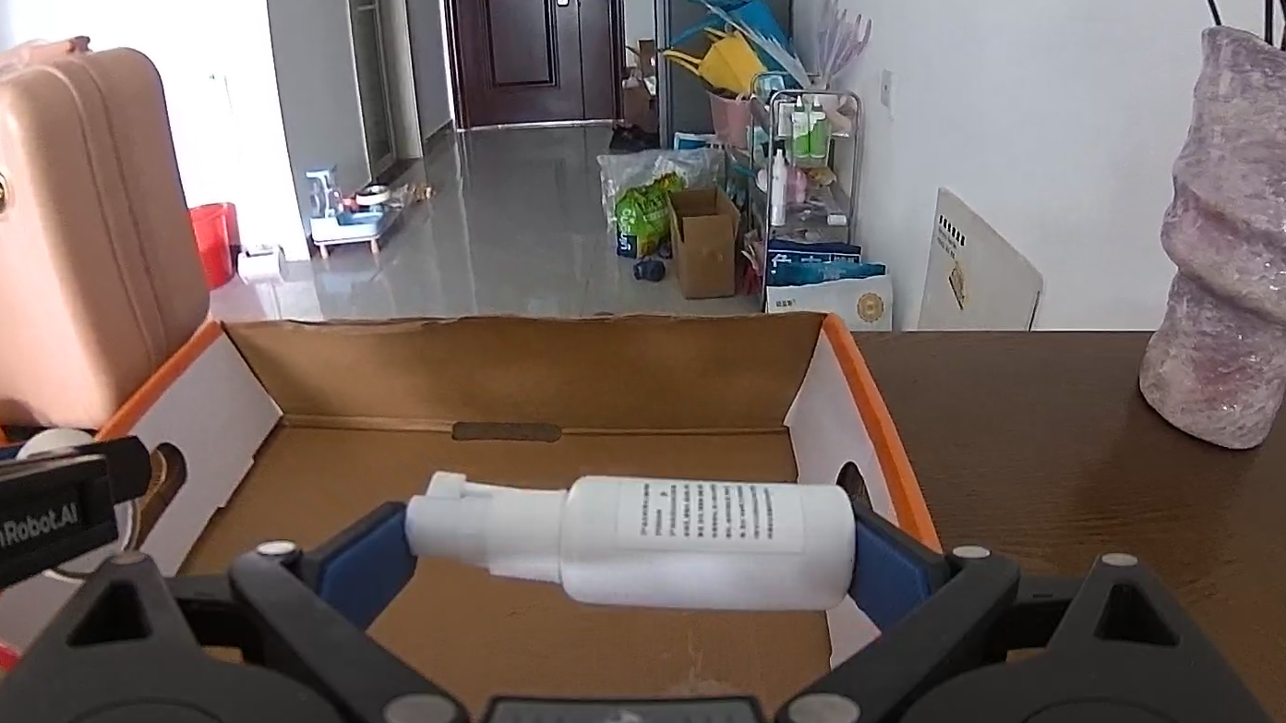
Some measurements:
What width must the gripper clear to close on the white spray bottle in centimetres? Approximately 2.5 centimeters
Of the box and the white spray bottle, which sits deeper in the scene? The box
